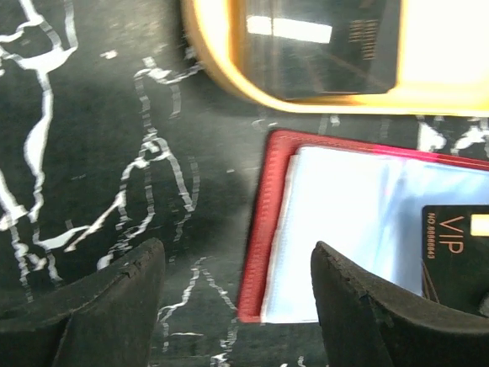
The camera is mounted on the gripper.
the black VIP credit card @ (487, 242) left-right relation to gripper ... right
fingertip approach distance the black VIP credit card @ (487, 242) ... 0.6 inches
